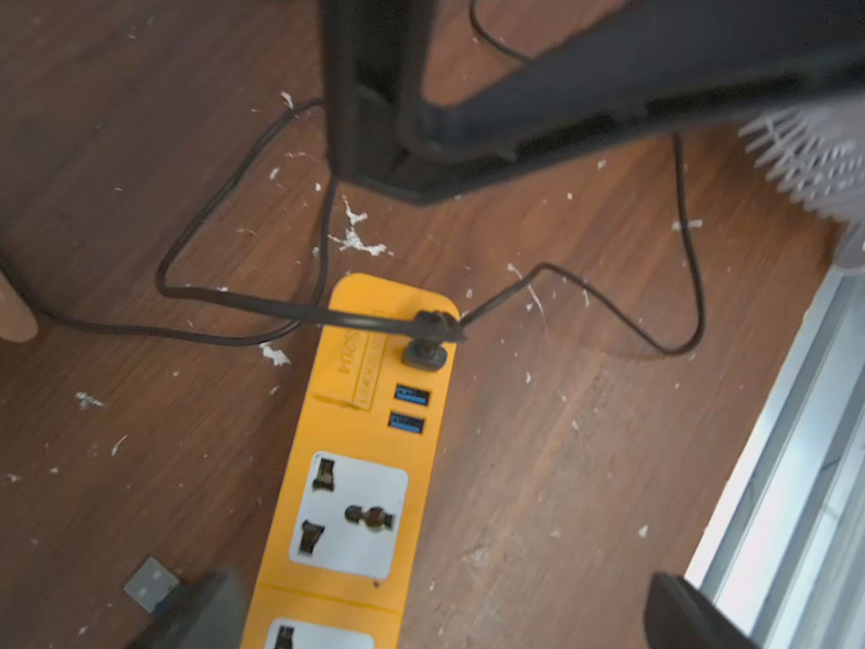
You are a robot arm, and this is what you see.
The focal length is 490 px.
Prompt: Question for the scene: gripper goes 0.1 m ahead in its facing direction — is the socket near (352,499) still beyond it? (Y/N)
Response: N.

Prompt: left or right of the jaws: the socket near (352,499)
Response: That's left.

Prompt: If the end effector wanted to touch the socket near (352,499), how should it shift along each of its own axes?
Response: Shift 0.030 m left, 0.054 m down and 0.062 m forward.

